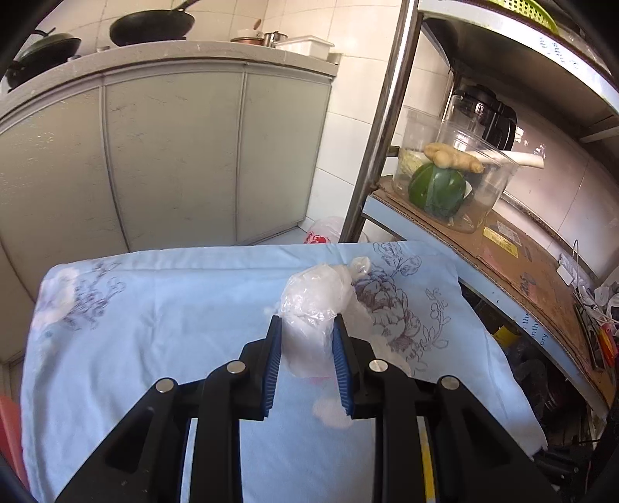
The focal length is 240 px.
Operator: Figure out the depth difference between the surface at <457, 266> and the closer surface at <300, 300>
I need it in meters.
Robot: Estimated 0.197 m.
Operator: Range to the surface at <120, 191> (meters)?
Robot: Roughly 0.458 m.
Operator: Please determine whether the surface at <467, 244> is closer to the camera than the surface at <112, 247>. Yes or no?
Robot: yes
